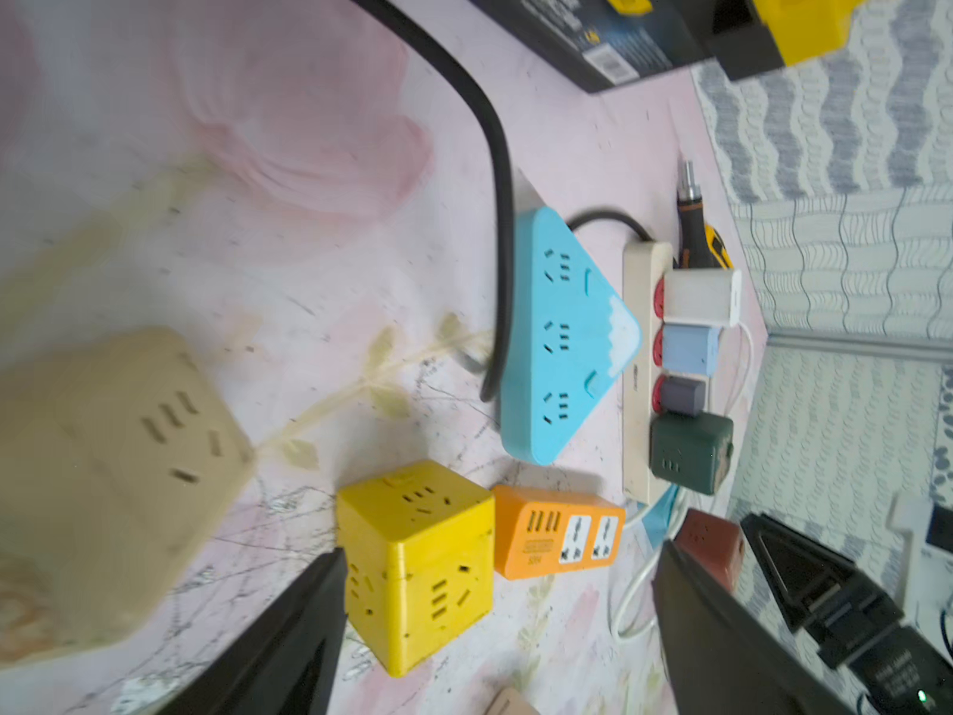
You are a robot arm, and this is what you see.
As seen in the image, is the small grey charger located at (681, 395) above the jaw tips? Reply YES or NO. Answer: YES.
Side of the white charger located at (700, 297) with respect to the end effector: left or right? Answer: Right.
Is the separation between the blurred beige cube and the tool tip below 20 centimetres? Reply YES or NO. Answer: YES.
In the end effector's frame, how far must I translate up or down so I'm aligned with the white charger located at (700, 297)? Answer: Down: 3.6 centimetres.
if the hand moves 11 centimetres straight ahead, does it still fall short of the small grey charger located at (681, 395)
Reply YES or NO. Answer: YES.
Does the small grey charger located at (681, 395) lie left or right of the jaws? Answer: Right.
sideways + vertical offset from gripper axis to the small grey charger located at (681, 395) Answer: Right: 17.2 centimetres, down: 12.4 centimetres.
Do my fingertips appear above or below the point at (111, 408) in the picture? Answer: Below.
